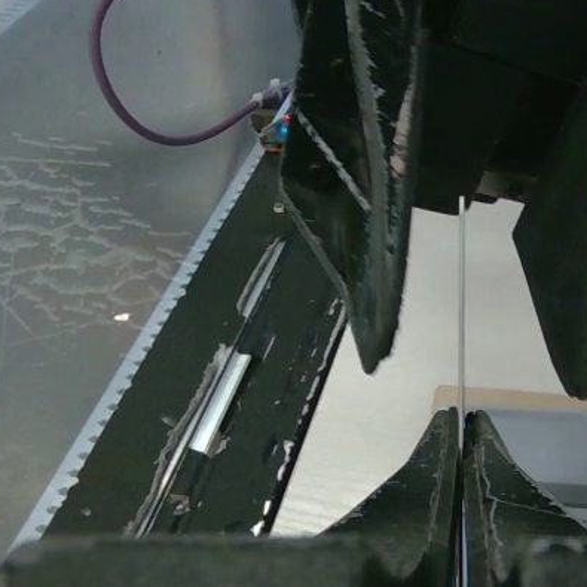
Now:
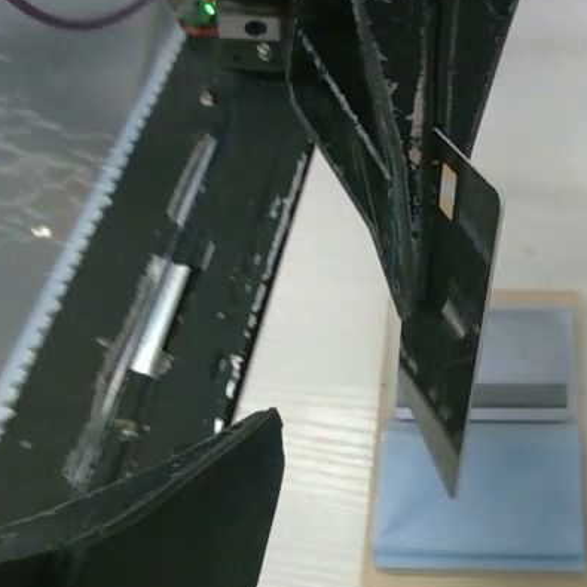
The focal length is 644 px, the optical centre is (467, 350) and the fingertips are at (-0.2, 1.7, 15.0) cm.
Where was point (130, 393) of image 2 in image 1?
[187, 469]
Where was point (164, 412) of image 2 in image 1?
[216, 490]
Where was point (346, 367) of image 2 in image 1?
[391, 457]
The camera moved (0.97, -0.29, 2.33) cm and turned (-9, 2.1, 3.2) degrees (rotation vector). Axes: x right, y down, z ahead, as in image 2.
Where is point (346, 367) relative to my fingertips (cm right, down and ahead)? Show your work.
Match in image 1: (391, 457)
Lens distortion: small
With the camera's turn undone = (391, 457) rotated by (9, -2.1, -3.2) degrees = (371, 360)
Shift in x = 371 - 346 = 25 px
Pixels from centre = 371 - 467 = -96 px
Depth = (focal length * move right - pixels from centre * move ahead) / shift = (644 * 0.97 - (-96) * 2.33) / 25 = (624.68 - (-223.68)) / 25 = 848.36 / 25 = 33.9 cm
Right of the camera = (x - centre x) * depth / focal length = (346 - 467) * 33.9 / 644 = -6.4 cm
Down from the camera = (y - centre y) * depth / focal length = (367 - 350) * 33.9 / 644 = 0.9 cm
Offset = (right, down, depth) - fingertips = (-6.4, 0.9, 33.9) - (-0.2, 1.7, 15.0) = (-6.2, -0.8, 18.9) cm
Would closing now pinch that exact spot? no
